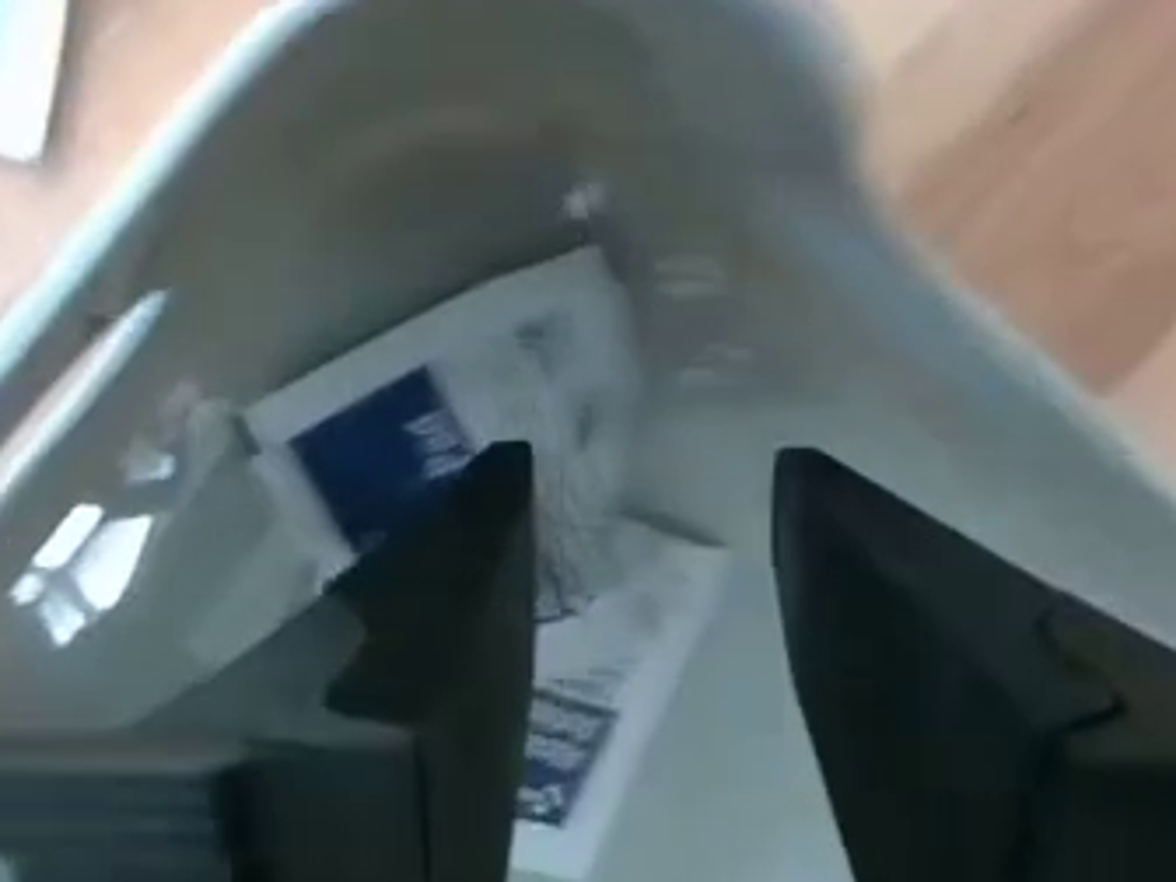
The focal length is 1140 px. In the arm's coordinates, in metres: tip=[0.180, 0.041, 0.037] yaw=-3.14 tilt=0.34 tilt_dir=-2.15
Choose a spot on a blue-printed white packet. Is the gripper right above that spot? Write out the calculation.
Blue-printed white packet: pixel (509, 369)
Where the gripper would land: (594, 440)
Error right in the image ≈ -0.011 m
Error up in the image ≈ 0.010 m
Image right, in the arm's axes = (cos(yaw), sin(yaw)) = (cos(-3.14), sin(-3.14)) = (-1.000, -0.002)
Image up, in the arm's axes = (-sin(yaw), cos(yaw)) = (0.002, -1.000)
Move = error right * image right + error up * image up = -0.011 * (-1.000, -0.002) + 0.010 * (0.002, -1.000) = (0.011, -0.010) m
Target = tip + move = (0.180, 0.041) + (0.011, -0.010) = (0.191, 0.031) m
Length of the move = sqrt(0.011^2 + (-0.010)^2) = 0.015 m
Lined up (within 0.02 m)? 0.015 < 0.02, so yes
